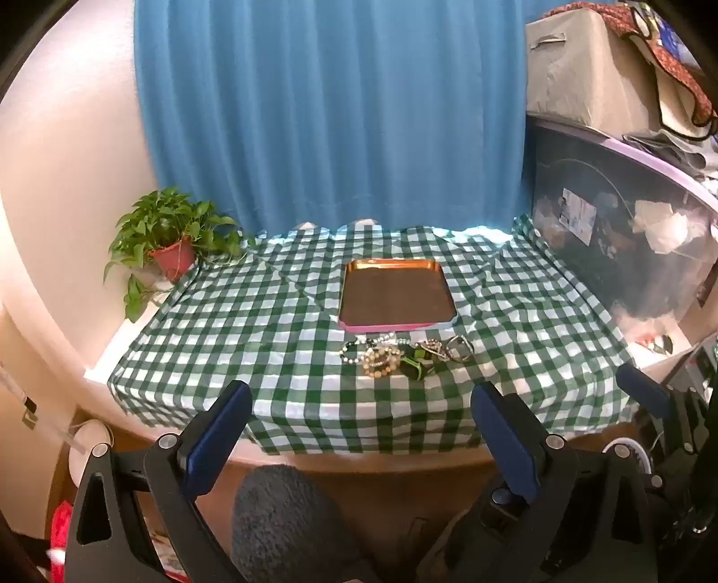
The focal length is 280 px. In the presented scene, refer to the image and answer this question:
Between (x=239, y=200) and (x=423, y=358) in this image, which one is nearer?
(x=423, y=358)

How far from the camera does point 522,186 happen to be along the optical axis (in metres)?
0.77

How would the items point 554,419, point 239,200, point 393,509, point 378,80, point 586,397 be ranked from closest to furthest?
point 586,397, point 554,419, point 378,80, point 393,509, point 239,200

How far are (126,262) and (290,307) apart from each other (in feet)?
1.60

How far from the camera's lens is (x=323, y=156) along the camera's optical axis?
0.73 metres

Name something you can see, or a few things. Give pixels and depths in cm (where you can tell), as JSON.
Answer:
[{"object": "large clear storage bin", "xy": [628, 252]}, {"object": "blue curtain", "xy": [332, 111], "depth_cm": 65.5}, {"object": "potted green plant", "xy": [172, 237], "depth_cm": 67.7}, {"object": "dark tray", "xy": [396, 293], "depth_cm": 64.7}, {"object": "green checked tablecloth", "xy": [251, 327], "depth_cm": 58.9}]

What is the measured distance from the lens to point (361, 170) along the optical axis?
80.2cm

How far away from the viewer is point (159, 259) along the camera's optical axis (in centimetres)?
66.7

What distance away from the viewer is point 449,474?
0.73m

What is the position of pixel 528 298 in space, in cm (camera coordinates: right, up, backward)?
(41.9, 1.2, -59.5)

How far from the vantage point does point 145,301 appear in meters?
0.67

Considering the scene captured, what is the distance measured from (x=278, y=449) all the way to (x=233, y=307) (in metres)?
0.36

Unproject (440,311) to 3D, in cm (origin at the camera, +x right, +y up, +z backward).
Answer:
(17.7, -1.8, -59.0)

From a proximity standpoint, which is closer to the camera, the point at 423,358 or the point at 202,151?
the point at 423,358

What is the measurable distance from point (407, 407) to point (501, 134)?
794 mm

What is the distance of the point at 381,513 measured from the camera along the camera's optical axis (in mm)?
656

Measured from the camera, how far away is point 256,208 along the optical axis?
2.768ft

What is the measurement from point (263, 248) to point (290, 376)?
1.764ft
